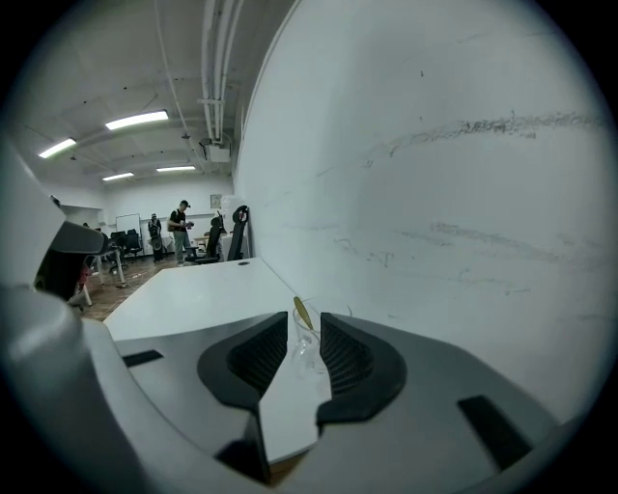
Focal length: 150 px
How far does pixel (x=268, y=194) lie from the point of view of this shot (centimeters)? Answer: 64.2 centimeters
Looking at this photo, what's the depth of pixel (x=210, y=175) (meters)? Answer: 4.917 meters
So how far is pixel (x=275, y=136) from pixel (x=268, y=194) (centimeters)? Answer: 25.3 centimeters
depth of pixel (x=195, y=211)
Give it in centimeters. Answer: 485.2 centimeters
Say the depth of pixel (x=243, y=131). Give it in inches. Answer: 61.2 inches
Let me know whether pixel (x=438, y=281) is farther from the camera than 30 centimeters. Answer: no
